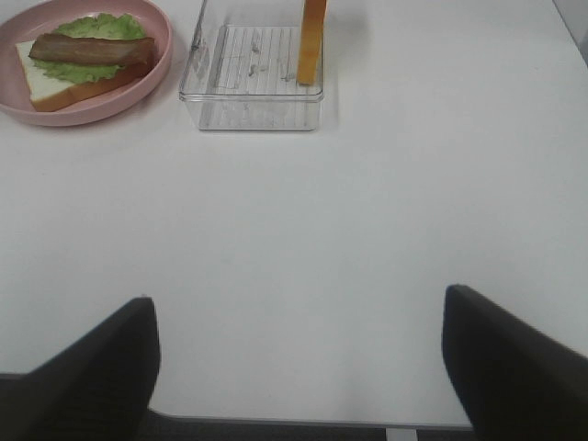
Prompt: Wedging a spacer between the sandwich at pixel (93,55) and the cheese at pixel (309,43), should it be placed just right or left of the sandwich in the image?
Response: Right.

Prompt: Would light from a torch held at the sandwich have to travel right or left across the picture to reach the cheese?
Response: Right.

